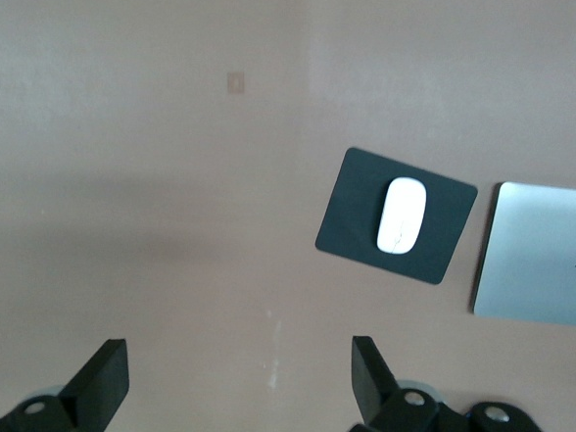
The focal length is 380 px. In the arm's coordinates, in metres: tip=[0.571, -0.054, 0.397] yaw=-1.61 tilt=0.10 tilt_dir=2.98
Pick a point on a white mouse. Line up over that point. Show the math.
White mouse: pixel (405, 202)
Going straight down, the gripper lands at: (261, 191)
Gap right in the picture: about 0.206 m
Gap up in the picture: about -0.016 m
Picture right, in the arm's axes = (cos(yaw), sin(yaw)) = (cos(-1.61), sin(-1.61)) = (-0.039, -0.999)
Picture up, in the arm's axes = (-sin(yaw), cos(yaw)) = (0.999, -0.039)
Move = gap right * picture right + gap up * picture up = 0.206 * (-0.039, -0.999) + (-0.016) * (0.999, -0.039) = (-0.024, -0.205) m
Target = tip + move = (0.571, -0.054) + (-0.024, -0.205) = (0.547, -0.259) m
Length of the move = sqrt((-0.024)^2 + (-0.205)^2) = 0.206 m
Lined up before the move (within 0.02 m)? 0.206 >= 0.02, so no
